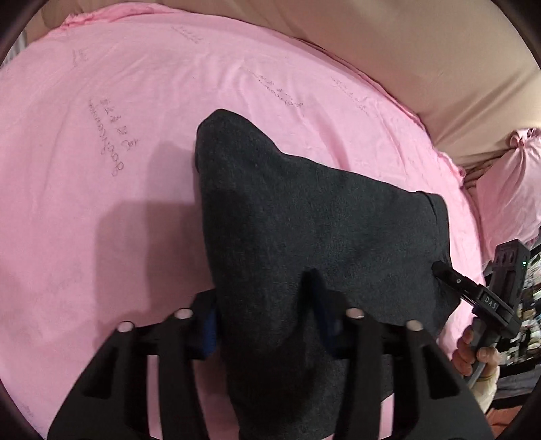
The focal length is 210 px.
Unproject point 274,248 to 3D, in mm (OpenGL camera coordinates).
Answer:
(3, -15, -113)

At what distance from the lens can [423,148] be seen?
0.426 m

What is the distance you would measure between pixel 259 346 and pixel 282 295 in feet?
0.097

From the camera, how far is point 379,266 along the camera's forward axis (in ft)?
0.521

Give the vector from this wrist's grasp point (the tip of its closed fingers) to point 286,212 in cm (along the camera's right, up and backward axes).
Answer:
(1.1, 4.0, 0.0)

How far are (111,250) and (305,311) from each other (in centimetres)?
12.2

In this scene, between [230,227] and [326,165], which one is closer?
[230,227]

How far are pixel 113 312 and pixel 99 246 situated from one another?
0.134ft

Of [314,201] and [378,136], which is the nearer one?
[314,201]

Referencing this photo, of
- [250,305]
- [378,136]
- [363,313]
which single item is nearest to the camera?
[363,313]

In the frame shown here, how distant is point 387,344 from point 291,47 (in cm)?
48.9

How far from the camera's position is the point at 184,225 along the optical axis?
0.126m

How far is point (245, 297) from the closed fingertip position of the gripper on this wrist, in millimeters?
36

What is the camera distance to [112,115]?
13.2cm

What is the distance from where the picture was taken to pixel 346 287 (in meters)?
0.140

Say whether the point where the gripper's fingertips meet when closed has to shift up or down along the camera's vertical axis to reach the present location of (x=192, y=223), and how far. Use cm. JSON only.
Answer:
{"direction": "up", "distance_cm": 3.3}

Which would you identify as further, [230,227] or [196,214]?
[196,214]

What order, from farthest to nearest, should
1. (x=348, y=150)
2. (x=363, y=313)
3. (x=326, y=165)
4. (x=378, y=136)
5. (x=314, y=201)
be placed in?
(x=378, y=136) → (x=348, y=150) → (x=326, y=165) → (x=314, y=201) → (x=363, y=313)

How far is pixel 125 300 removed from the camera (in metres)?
0.093

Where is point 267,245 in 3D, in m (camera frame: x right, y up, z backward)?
(0.000, -0.013, -0.110)

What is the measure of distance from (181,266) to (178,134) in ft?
0.356

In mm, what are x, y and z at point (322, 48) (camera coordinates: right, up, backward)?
(123, 396, -347)

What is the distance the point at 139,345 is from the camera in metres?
0.060

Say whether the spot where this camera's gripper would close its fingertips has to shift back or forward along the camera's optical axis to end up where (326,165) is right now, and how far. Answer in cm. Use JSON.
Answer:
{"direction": "forward", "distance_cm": 7.7}

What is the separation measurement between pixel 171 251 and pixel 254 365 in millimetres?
80

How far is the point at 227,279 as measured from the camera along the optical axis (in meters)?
0.099

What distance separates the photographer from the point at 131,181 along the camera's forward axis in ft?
0.399
